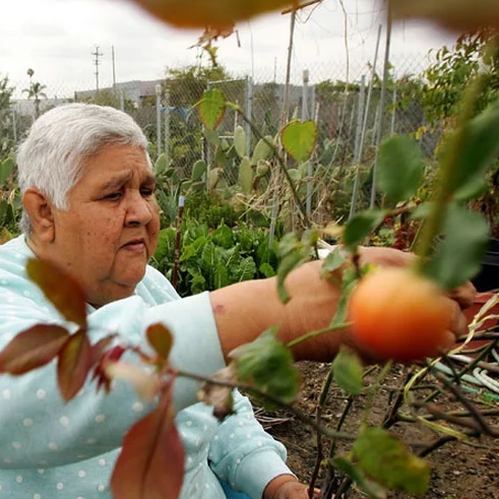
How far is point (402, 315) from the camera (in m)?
0.17
